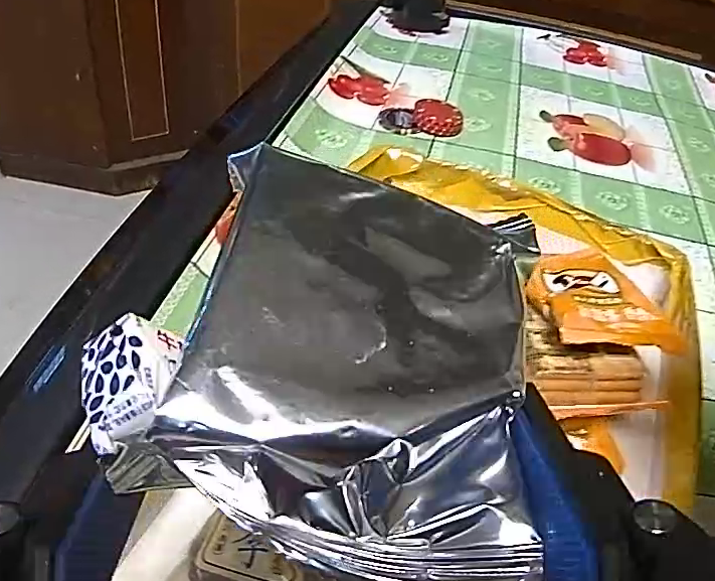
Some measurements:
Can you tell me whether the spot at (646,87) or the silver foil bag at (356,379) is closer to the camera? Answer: the silver foil bag at (356,379)
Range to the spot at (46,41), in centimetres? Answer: 129.0 cm
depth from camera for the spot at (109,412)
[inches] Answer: 3.6 in
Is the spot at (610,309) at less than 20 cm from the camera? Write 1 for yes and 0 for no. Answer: 0
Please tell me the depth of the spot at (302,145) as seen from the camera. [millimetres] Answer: 405 mm
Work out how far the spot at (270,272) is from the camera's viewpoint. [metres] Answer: 0.110 m
